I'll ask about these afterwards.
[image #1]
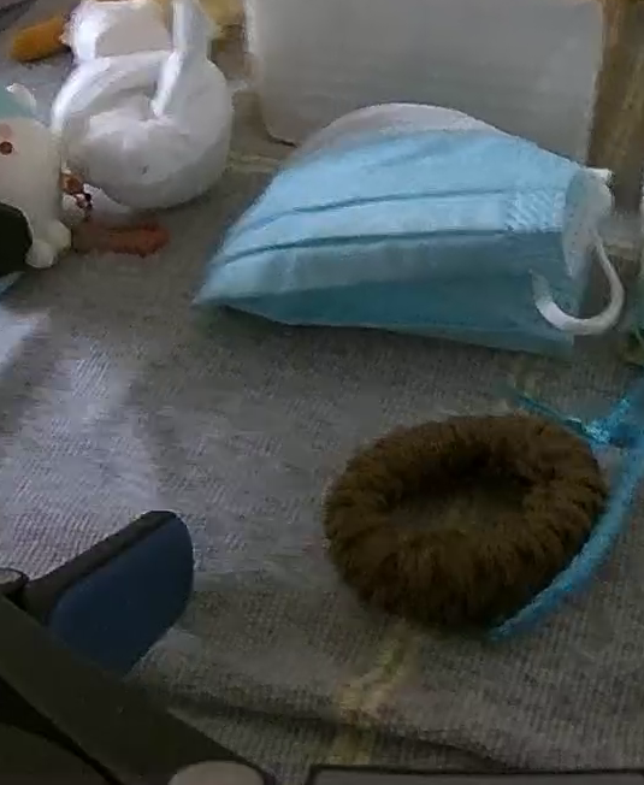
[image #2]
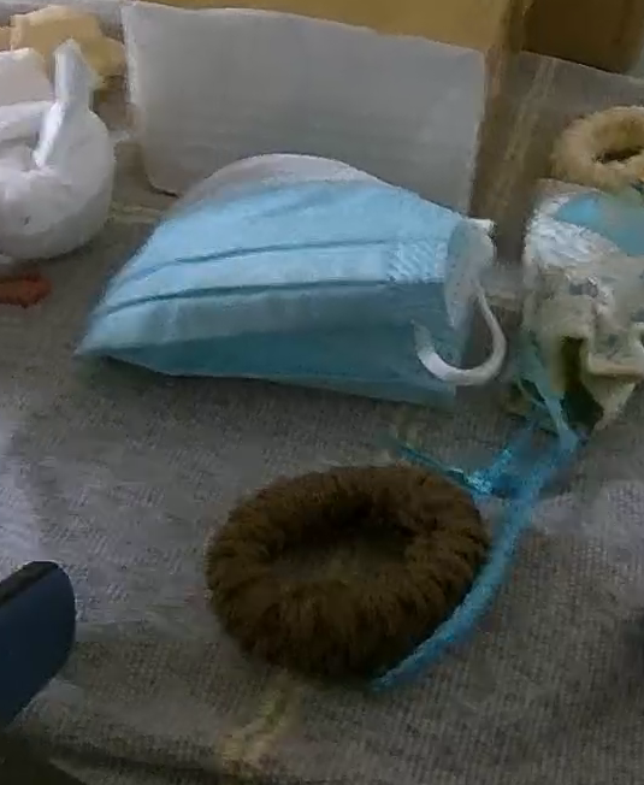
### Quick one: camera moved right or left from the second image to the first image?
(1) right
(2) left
2

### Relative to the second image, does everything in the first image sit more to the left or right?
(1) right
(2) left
1

